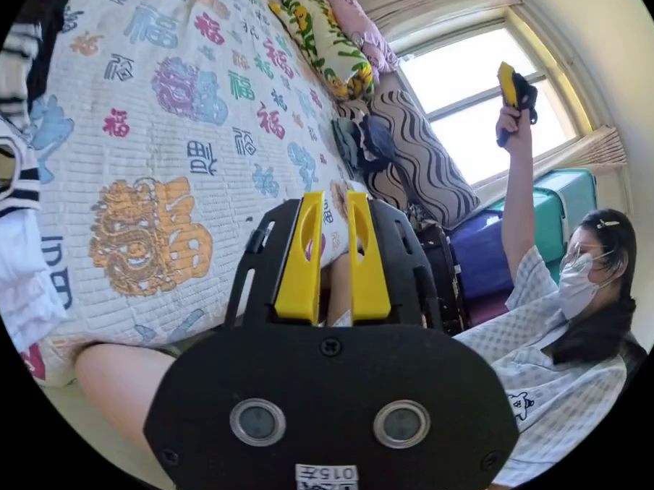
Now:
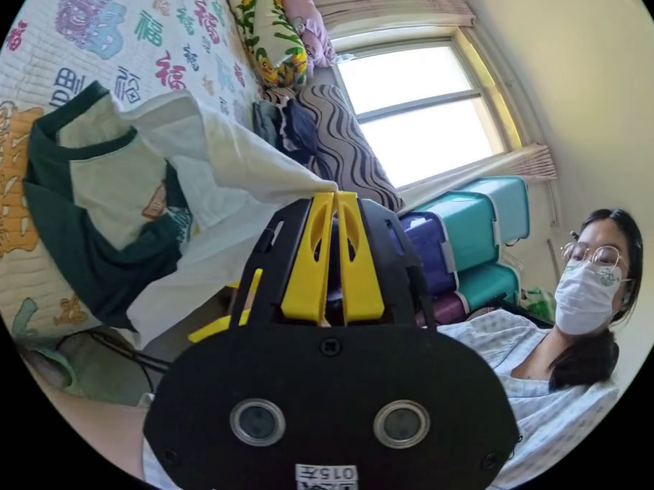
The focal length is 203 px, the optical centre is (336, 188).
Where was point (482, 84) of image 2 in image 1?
[545, 65]
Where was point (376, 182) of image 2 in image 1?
[452, 182]
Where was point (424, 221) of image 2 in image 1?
[498, 219]
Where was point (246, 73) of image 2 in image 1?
[320, 94]
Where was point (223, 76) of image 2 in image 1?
[305, 106]
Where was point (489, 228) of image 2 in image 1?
[558, 225]
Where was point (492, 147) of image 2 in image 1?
[565, 133]
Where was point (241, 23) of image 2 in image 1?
[304, 47]
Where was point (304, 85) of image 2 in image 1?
[373, 93]
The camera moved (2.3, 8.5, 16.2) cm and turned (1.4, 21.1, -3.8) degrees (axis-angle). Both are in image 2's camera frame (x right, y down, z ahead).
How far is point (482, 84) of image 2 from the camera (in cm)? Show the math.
Same point in image 1: (545, 65)
Lens distortion: too large to triangulate
Depth by eye: about 225.8 cm
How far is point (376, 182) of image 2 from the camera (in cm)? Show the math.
Same point in image 1: (452, 182)
Lens distortion: too large to triangulate
Depth by eye: about 157.7 cm
